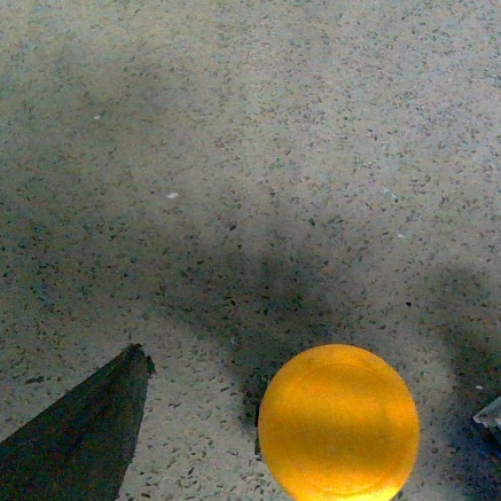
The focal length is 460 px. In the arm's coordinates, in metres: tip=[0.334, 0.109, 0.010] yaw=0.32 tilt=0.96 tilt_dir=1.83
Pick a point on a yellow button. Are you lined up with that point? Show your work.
Yellow button: at (337, 431)
Going straight down, the gripper lands at: (320, 371)
Gap right in the image ~ 0.004 m
Gap up in the image ~ -0.013 m
Image right, in the arm's axes = (cos(yaw), sin(yaw)) = (cos(0.32), sin(0.32)) = (0.949, 0.315)
Image up, in the arm's axes = (-sin(yaw), cos(yaw)) = (-0.315, 0.949)
Move = gap right * image right + gap up * image up = 0.004 * (0.949, 0.315) + (-0.013) * (-0.315, 0.949) = (0.008, -0.011) m
New position = tip + move = (0.334, 0.109) + (0.008, -0.011) = (0.342, 0.098) m
Distance to move = sqrt(0.008**2 + (-0.011)**2) = 0.014 m
Lined up (within 0.02 m)? 0.014 < 0.02, so yes
